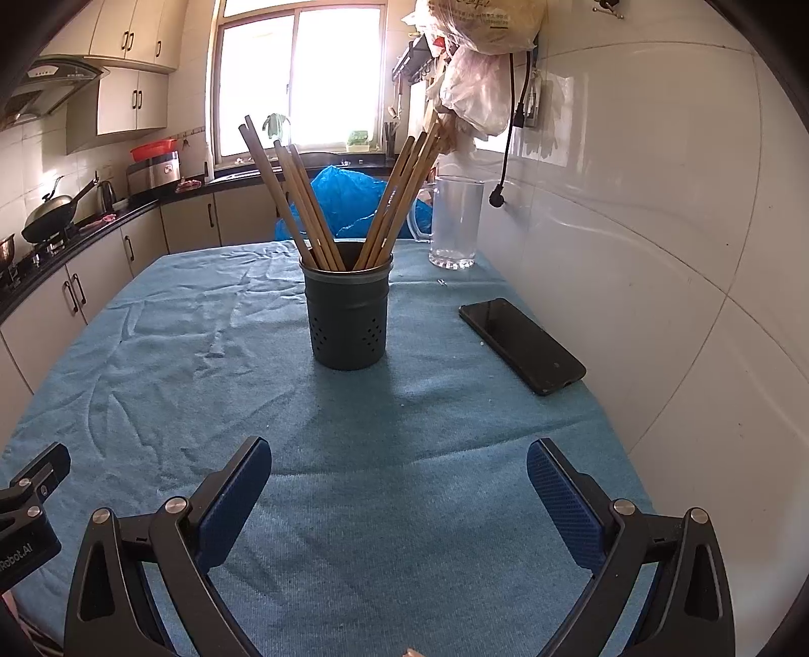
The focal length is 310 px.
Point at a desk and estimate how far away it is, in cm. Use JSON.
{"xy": [151, 354], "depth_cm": 28.1}
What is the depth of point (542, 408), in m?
0.259
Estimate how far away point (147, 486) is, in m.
0.162
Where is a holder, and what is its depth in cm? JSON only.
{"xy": [346, 313], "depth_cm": 25.0}
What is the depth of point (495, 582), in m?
0.141
